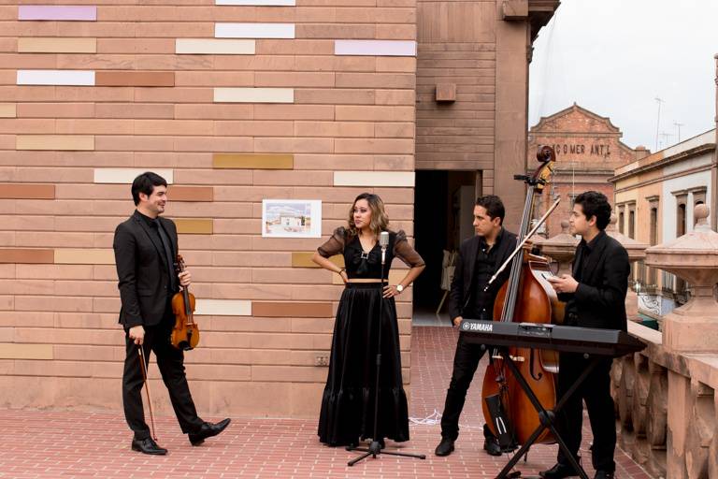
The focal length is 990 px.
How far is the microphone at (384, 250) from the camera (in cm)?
656.6
